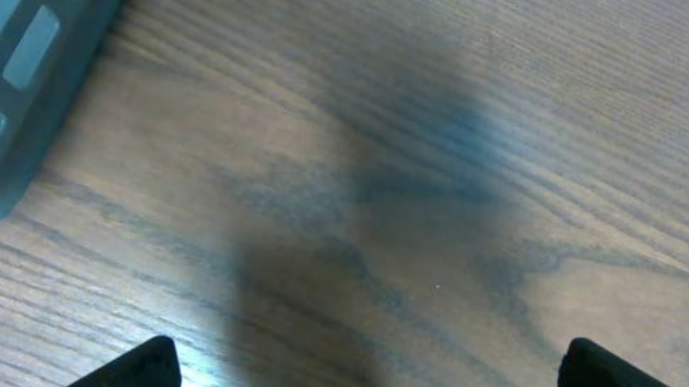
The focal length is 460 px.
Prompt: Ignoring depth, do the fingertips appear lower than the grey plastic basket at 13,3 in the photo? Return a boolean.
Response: True

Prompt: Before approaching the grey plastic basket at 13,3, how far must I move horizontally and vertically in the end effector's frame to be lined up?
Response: 10.1 centimetres to the left and 6.6 centimetres up

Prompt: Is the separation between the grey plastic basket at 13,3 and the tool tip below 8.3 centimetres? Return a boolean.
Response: False

